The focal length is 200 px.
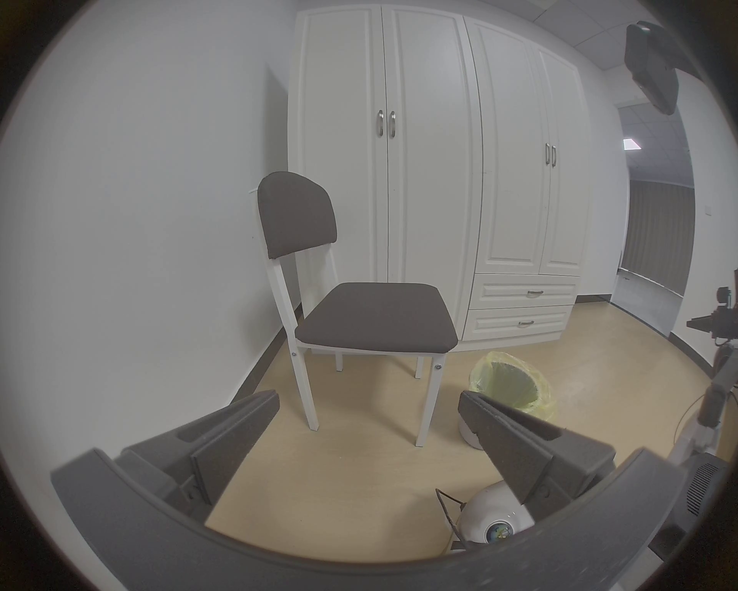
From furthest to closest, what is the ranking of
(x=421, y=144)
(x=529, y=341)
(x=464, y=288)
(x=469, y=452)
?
1. (x=529, y=341)
2. (x=464, y=288)
3. (x=421, y=144)
4. (x=469, y=452)

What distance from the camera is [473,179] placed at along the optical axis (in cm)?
68.7

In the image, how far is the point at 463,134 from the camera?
615 mm

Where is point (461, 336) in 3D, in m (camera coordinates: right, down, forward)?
(0.486, 0.205, 0.968)

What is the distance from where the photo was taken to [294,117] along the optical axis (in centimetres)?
59.8

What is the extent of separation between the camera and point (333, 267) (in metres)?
0.748

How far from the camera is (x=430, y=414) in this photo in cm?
48.4

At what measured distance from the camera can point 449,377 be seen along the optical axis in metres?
0.851

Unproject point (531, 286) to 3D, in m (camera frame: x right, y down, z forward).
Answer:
(0.846, -0.054, 0.855)

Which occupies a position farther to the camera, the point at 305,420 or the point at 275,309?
the point at 275,309

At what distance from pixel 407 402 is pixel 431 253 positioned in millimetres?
620

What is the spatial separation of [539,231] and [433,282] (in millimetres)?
606

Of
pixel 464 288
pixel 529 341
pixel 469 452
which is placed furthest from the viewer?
pixel 529 341

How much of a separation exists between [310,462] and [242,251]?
83.3cm

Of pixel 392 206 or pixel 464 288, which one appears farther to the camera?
pixel 464 288

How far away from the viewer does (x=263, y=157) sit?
0.819m

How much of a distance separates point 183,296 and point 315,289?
0.521 meters

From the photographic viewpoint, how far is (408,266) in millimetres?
835

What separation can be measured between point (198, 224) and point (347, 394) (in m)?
0.836

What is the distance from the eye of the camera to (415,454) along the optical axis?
0.529 m

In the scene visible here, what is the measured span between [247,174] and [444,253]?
0.942 m

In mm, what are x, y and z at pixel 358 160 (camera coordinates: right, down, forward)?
(-34, -520, 674)

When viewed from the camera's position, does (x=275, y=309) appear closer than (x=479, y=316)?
No
